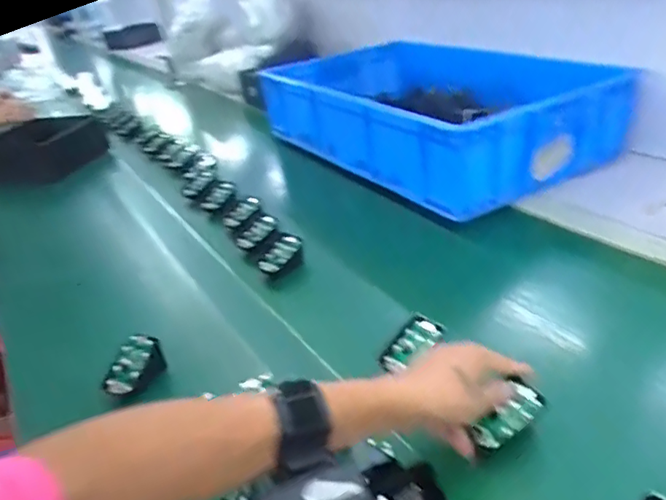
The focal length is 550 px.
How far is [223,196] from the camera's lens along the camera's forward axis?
39.86 inches

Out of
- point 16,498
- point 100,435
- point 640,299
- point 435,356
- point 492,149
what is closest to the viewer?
point 16,498

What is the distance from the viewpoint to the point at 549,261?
36.67 inches

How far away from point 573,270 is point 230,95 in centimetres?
163.3

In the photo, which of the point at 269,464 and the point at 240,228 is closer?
the point at 269,464

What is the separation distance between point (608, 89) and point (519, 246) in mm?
291

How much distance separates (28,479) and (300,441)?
0.505 feet

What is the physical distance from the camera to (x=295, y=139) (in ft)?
3.84

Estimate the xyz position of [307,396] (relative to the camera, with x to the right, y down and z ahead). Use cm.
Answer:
(-1.7, 9.8, 36.6)

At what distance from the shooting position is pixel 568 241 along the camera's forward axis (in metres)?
0.90

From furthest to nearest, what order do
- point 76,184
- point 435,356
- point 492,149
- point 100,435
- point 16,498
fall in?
point 76,184
point 492,149
point 435,356
point 100,435
point 16,498

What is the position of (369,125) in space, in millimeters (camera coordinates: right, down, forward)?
(61, -208, 917)

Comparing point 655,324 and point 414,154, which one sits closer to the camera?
point 414,154

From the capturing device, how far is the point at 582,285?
0.95m

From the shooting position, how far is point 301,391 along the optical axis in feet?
1.20

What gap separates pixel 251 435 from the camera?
1.083 ft

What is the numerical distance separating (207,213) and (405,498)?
0.67 metres

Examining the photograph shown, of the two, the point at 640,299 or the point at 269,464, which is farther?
the point at 640,299

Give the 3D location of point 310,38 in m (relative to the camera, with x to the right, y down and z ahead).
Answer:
(-0.084, -0.798, 2.080)

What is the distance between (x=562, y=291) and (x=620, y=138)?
28.0cm

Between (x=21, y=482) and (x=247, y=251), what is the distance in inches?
22.22

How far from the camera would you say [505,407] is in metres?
0.47

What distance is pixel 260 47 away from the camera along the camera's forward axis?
6.140 ft
